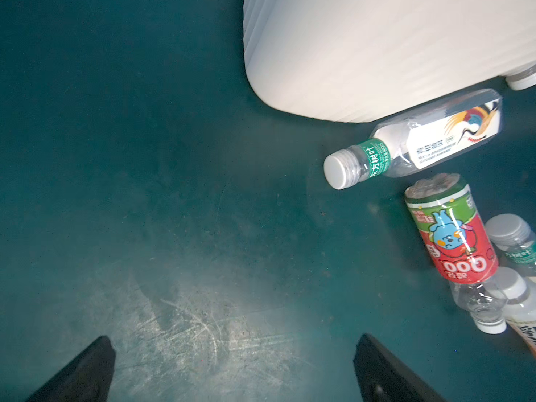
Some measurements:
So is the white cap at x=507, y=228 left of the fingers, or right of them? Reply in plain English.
From what I can see, right.
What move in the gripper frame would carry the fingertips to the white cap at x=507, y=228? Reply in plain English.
It's 371 mm to the right, 97 mm down and 213 mm forward in the gripper's frame.
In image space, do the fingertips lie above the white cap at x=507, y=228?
No.
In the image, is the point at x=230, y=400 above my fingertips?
No.
